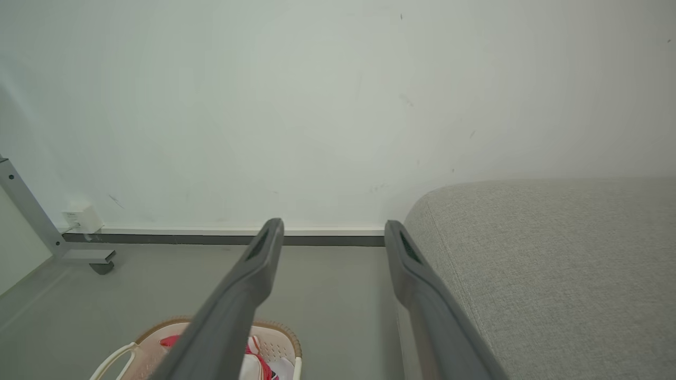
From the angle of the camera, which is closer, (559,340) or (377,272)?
(559,340)

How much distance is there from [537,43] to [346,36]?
389 millimetres

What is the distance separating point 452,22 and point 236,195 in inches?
26.81

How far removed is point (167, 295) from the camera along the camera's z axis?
0.711 m

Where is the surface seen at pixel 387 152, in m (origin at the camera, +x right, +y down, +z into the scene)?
(0.130, -0.148, 0.653)

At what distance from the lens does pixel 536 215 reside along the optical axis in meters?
0.308

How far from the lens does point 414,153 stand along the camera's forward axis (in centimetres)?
64.8

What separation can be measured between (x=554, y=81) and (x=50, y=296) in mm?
1445

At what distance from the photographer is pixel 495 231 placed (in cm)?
30.4

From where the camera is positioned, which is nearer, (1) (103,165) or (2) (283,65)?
(2) (283,65)

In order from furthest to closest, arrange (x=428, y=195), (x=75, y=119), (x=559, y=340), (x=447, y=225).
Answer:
1. (x=75, y=119)
2. (x=428, y=195)
3. (x=447, y=225)
4. (x=559, y=340)

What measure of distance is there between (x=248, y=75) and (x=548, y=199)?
0.621 meters

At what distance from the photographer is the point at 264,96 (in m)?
0.607

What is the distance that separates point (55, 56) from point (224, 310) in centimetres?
94.7

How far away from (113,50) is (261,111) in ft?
1.220

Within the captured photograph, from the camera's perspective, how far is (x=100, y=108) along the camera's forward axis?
65.7 centimetres

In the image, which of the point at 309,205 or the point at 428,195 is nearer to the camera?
the point at 428,195

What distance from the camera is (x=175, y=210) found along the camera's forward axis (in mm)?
822

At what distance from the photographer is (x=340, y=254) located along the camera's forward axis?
31.52 inches

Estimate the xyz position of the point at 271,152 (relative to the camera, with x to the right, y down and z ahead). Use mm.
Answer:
(-173, -156, 682)

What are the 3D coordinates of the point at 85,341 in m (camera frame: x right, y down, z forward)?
(-0.617, 0.323, 0.600)

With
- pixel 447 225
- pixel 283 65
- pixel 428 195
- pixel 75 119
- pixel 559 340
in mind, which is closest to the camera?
pixel 559 340

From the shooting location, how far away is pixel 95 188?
80.0 centimetres
